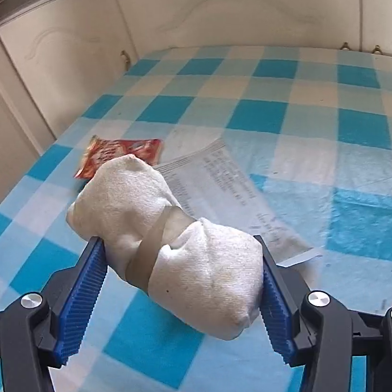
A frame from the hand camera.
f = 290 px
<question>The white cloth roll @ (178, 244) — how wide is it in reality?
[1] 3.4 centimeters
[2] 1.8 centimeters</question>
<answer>[1] 3.4 centimeters</answer>
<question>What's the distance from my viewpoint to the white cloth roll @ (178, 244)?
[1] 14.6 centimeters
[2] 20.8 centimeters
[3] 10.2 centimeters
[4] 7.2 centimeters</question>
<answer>[3] 10.2 centimeters</answer>
